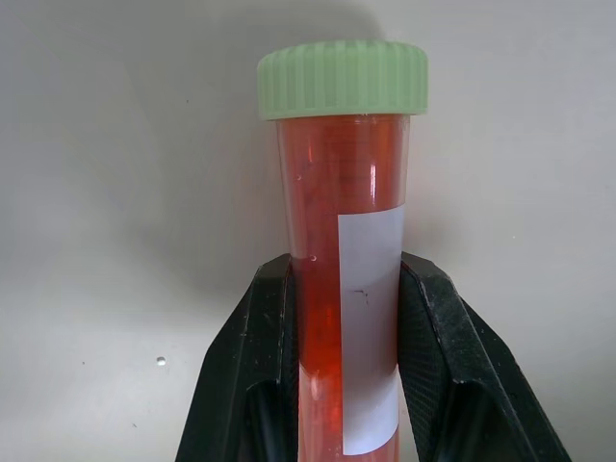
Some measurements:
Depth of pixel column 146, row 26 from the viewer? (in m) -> In this image, the depth of pixel column 146, row 26 is roughly 0.086 m.
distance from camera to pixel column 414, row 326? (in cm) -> The z-distance from the camera to pixel column 414, row 326 is 7.4 cm.
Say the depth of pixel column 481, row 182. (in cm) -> Pixel column 481, row 182 appears at a camera distance of 9.6 cm.
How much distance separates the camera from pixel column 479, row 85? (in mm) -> Pixel column 479, row 85 sits 90 mm from the camera.
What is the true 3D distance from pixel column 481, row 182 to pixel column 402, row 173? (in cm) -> Pixel column 402, row 173 lies at a distance from pixel column 481, row 182 of about 3.2 cm.
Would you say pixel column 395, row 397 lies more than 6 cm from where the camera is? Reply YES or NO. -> YES
